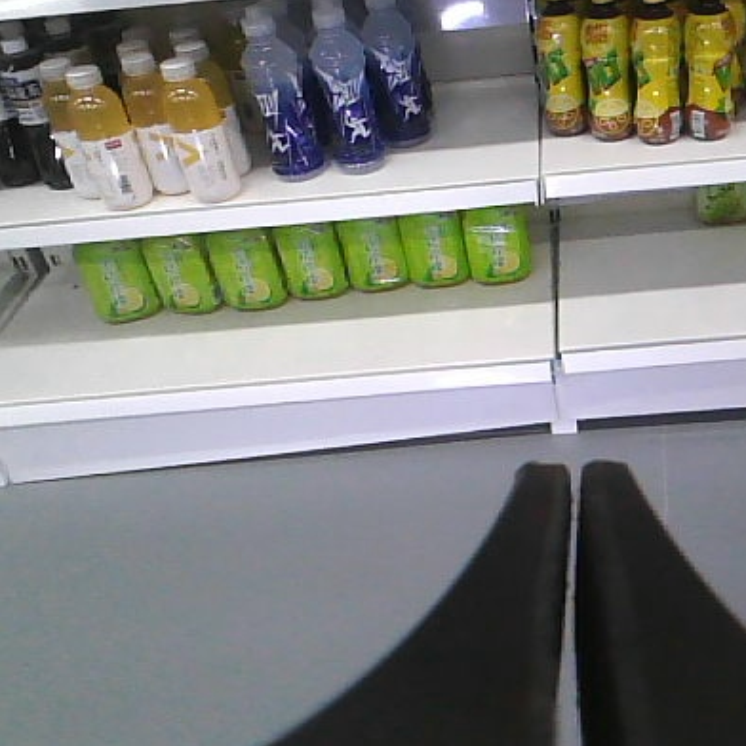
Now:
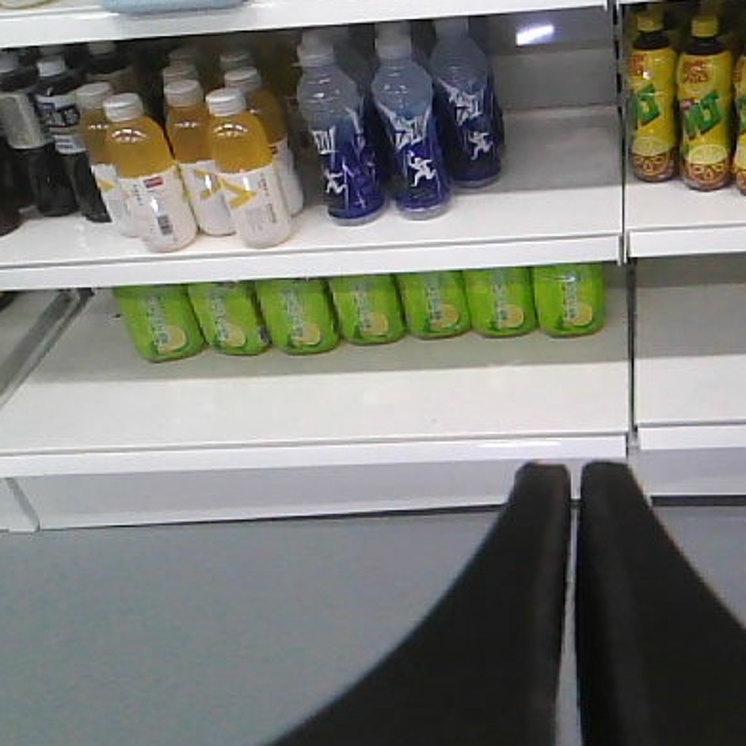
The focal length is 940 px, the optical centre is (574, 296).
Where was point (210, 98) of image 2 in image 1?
[163, 65]
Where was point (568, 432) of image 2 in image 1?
[499, 362]
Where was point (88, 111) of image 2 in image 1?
[50, 83]
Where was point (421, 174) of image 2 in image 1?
[357, 132]
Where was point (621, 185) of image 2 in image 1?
[537, 139]
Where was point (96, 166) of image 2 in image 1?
[58, 134]
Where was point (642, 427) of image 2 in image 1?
[565, 353]
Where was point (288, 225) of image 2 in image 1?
[237, 183]
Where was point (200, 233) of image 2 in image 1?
[156, 192]
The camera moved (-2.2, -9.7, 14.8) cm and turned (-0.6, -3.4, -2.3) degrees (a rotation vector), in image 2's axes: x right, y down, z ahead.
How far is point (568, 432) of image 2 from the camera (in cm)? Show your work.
Same point in image 1: (499, 362)
Lens distortion: small
With the camera's turn undone = (499, 362) rotated by (0.6, 3.4, 2.3) degrees = (553, 350)
Disparity in y = 350 − 432 = -82 px
Pixels from centre = 350 − 296 = 54 px
Depth = (focal length × move down − pixels from centre × move ahead) / disparity = (940 × (-9.7) − 54 × 14.8) / (-82) = (-9118 − 799.2) / (-82) = -9917.2 / (-82) = 120.9 cm
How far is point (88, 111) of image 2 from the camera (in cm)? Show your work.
Same point in image 1: (50, 83)
Lens distortion: small
With the camera's turn undone = (50, 83) rotated by (0.6, 3.4, 2.3) degrees = (128, 60)
Disparity in y = 60 − 111 = -51 px
Pixels from centre = 60 − 296 = -236 px
Depth = (focal length × move down − pixels from centre × move ahead) / disparity = (940 × (-9.7) − (-236) × 14.8) / (-51) = (-9118 − (-3492.8)) / (-51) = -5625.2 / (-51) = 110.3 cm
